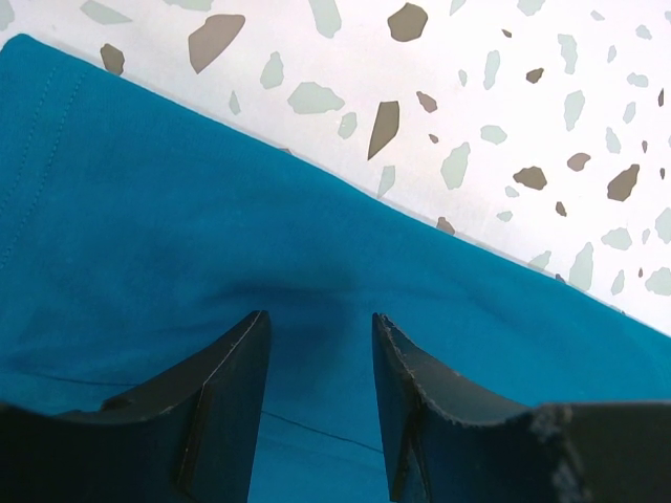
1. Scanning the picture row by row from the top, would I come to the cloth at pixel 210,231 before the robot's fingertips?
yes
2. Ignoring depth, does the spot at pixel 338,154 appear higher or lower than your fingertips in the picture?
higher
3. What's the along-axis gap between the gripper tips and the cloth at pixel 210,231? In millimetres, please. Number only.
27
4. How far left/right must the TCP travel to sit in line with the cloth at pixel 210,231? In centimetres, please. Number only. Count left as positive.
+4.1
